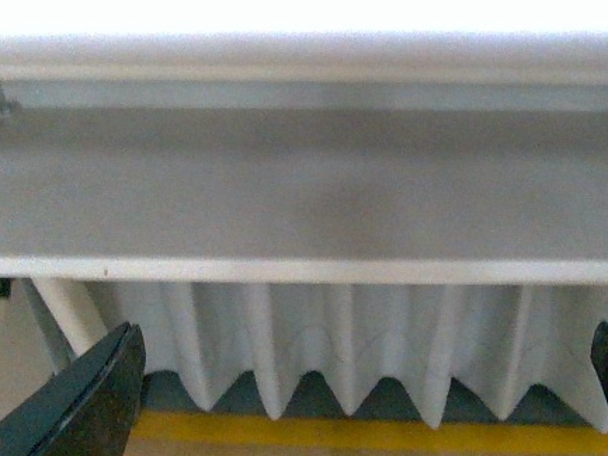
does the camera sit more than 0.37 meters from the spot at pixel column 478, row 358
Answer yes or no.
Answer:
yes
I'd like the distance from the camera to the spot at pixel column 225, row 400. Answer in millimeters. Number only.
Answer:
878
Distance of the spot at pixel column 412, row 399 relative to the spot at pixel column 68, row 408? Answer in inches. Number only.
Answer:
31.9
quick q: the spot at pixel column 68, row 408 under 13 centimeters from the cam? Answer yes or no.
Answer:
yes
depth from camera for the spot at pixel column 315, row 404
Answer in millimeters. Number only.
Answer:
872
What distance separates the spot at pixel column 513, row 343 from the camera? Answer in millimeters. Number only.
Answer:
760
